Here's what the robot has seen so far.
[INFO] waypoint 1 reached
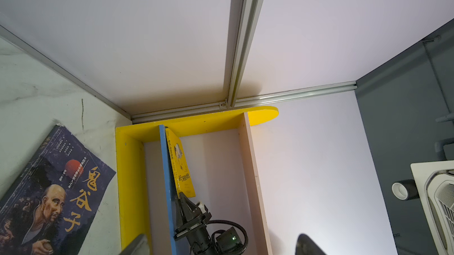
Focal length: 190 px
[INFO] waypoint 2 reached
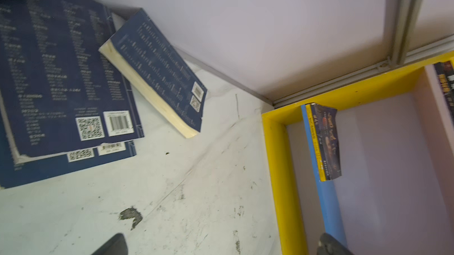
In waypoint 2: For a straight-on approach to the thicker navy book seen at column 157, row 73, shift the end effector 10.3 centimeters left and 3.6 centimeters up.
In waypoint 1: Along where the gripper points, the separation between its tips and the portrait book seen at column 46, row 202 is 16.8 centimeters.
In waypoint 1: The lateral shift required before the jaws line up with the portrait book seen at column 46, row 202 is 27.9 centimeters left.
